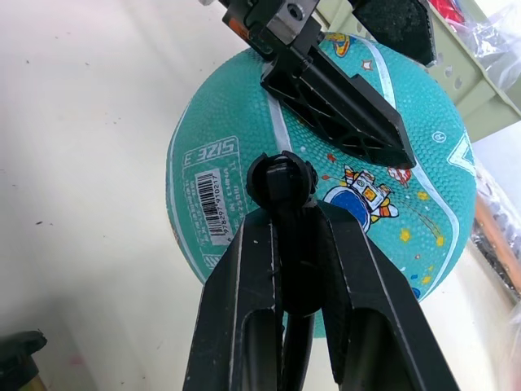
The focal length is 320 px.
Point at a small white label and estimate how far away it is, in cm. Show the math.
Location: (210, 195)
Endpoints: (206, 171), (221, 244)
Apparent size = √((221 - 206)² + (244 - 171)²) = 75 px
True size ≈ 2.9 cm
Depth = focal length · true size / apparent size = 320 · 2.9 / 75 = 12.4 cm
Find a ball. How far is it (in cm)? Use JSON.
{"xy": [415, 212], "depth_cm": 12.1}
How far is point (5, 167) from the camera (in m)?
0.193
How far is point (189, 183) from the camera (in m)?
0.126
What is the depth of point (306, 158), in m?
0.119
